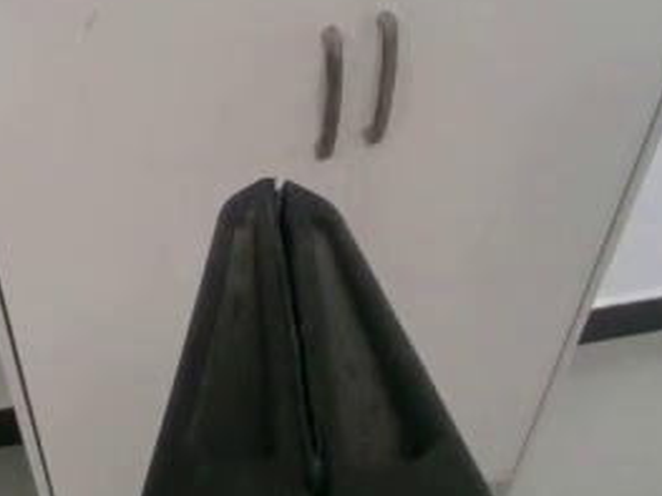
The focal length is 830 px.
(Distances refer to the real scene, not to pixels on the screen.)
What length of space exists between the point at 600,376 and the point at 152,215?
886 millimetres

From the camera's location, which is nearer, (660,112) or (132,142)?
(132,142)

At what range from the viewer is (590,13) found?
1.881 ft

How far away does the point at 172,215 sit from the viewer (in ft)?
1.862

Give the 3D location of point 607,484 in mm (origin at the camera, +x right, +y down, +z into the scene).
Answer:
(354, 309, 1151)

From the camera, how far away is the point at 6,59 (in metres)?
0.452

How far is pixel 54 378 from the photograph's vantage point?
0.641 meters

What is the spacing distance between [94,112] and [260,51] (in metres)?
0.108

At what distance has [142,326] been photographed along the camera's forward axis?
0.631 meters

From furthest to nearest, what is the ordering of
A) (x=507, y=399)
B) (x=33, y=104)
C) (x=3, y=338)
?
(x=507, y=399) → (x=3, y=338) → (x=33, y=104)

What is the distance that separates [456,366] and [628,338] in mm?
612

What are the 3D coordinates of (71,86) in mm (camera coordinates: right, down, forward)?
(-154, -96, 477)

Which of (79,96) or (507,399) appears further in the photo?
(507,399)

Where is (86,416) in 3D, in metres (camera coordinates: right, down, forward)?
(-0.208, 0.143, 0.686)

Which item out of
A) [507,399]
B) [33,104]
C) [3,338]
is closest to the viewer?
[33,104]

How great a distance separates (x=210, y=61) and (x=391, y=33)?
114 millimetres

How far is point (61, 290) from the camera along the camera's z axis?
580 millimetres

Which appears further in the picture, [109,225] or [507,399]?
[507,399]

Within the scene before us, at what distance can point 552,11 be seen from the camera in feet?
1.841

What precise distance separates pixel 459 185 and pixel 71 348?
0.319m

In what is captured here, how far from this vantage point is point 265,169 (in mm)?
566

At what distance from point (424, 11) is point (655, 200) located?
2.626 ft

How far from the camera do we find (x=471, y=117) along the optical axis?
0.598 metres
